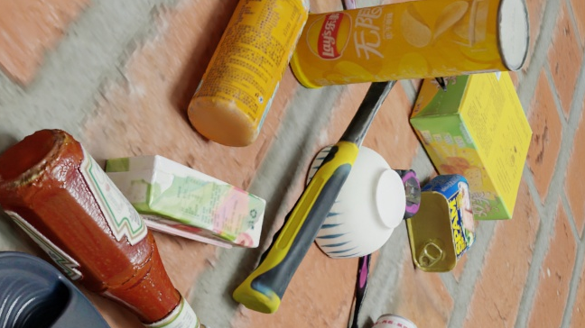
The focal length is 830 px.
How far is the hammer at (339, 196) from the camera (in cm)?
76.2
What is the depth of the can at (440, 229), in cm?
100.5
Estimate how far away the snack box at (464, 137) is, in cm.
107.3
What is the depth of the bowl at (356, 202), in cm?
82.9
